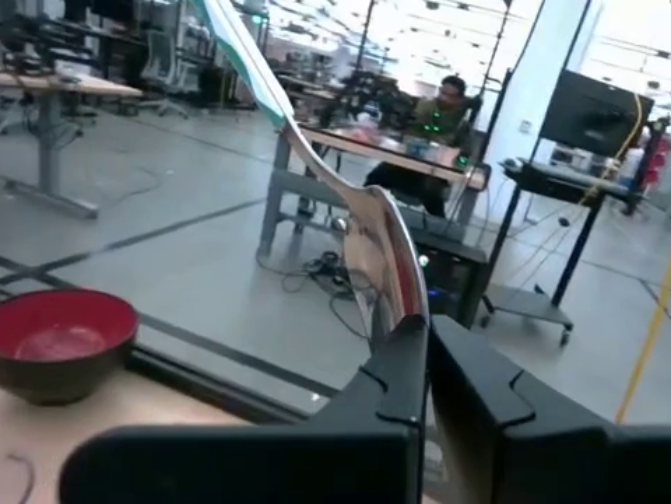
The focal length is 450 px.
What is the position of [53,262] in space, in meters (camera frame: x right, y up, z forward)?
(-1.421, -0.054, 2.415)

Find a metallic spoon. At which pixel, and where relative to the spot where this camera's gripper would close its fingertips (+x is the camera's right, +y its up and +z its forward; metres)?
[386,273], offset (-0.008, 0.013, 0.008)

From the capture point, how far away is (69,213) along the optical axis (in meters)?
2.988

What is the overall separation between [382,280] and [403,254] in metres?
0.012

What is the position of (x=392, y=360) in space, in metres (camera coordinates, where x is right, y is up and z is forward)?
(0.010, -0.019, 0.076)

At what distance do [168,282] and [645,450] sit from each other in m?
2.618

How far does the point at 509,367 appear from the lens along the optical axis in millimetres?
71

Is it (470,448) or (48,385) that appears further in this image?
(48,385)

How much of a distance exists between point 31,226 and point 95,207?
412 mm

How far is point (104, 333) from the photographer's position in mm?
442

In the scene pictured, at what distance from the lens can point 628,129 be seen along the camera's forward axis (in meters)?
2.156

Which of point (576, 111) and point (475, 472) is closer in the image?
point (475, 472)

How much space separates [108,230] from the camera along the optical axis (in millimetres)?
2910

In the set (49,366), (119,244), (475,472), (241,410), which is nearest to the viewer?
(475,472)

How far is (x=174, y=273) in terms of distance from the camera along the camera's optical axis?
2.571 metres

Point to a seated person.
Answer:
(449,104)

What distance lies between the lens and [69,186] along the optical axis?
3.368 metres

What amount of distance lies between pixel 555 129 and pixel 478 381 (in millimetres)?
2586

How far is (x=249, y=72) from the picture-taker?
0.126 m
